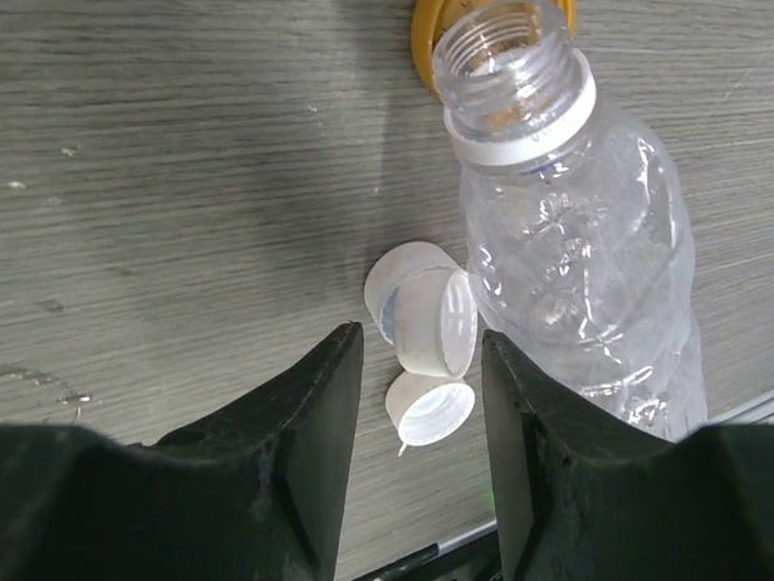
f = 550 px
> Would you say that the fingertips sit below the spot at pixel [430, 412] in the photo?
No
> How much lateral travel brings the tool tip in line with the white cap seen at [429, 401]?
Right 0.3 centimetres
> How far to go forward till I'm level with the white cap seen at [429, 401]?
0.7 centimetres
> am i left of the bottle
Yes
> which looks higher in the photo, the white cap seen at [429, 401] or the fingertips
The fingertips
